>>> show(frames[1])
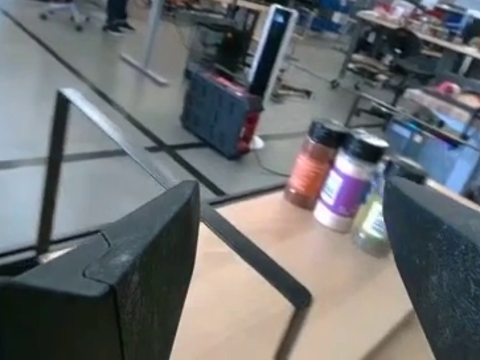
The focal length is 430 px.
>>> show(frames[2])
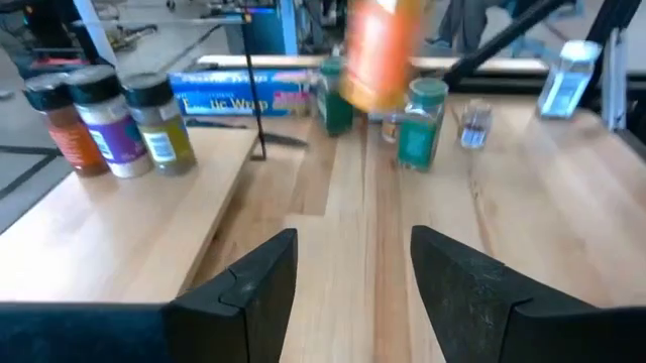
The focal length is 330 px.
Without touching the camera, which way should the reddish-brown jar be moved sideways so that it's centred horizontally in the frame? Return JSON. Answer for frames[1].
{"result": "left"}
